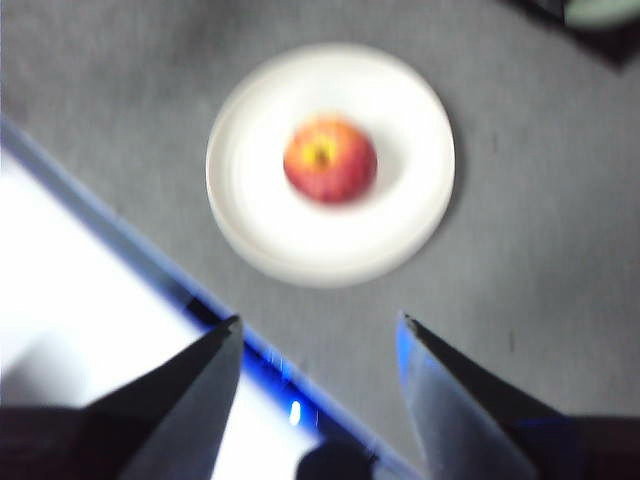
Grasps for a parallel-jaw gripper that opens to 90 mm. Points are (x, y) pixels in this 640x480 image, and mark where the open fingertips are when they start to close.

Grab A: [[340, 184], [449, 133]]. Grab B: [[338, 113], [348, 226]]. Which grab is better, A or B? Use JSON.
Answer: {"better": "B", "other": "finger_hits_object"}

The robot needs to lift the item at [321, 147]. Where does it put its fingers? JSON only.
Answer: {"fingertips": [[278, 190], [387, 149]]}

